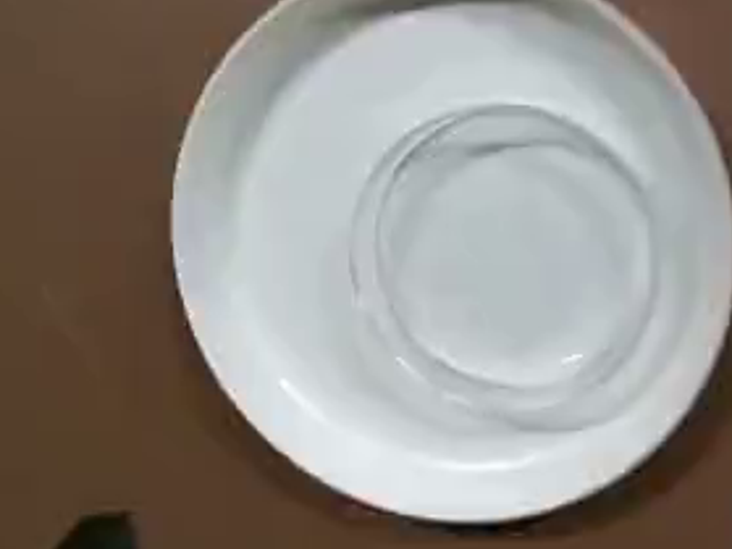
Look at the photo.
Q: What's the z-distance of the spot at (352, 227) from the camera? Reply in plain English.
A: The spot at (352, 227) sits about 34.7 cm away.
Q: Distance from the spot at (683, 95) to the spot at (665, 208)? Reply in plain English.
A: They're about 3.9 cm apart.
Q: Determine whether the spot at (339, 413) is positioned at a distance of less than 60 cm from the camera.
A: Yep
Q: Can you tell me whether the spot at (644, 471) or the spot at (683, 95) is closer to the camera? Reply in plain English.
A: That would be the spot at (683, 95).
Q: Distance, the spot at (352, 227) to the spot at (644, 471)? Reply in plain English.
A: I get 12.7 cm.
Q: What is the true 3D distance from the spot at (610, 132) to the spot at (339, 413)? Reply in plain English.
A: Somewhere around 13.4 cm.
